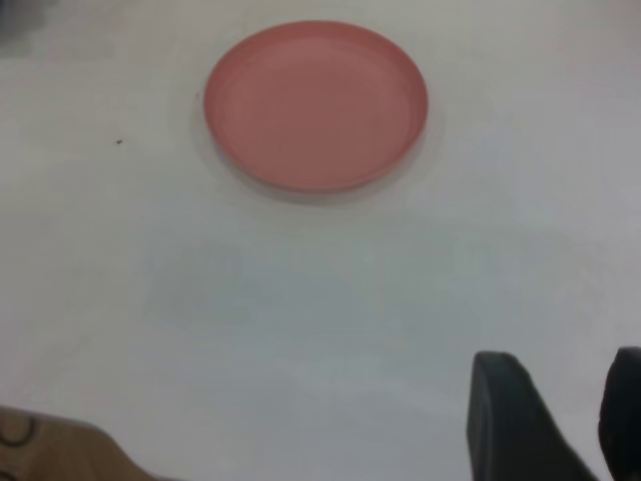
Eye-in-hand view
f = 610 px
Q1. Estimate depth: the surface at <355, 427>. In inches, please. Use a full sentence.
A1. As far as I can tell, the surface at <355, 427> is 16.8 inches from the camera.

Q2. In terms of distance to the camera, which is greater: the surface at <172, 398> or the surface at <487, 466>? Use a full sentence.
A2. As for the surface at <172, 398> and the surface at <487, 466>, the farther away is the surface at <172, 398>.

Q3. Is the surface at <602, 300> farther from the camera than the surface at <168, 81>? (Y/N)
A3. N

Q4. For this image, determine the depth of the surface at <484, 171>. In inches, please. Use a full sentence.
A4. The depth of the surface at <484, 171> is 21.2 inches.

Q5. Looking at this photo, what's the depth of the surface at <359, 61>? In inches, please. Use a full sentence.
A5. The distance from the camera to the surface at <359, 61> comes out to 23.7 inches.

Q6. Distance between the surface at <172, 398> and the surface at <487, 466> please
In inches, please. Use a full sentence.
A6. Between the surface at <172, 398> and the surface at <487, 466>, the distance is 15.2 inches.

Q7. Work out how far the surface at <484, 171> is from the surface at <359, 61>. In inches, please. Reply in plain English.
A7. Straight-line distance, the surface at <484, 171> to the surface at <359, 61>: 6.7 inches.

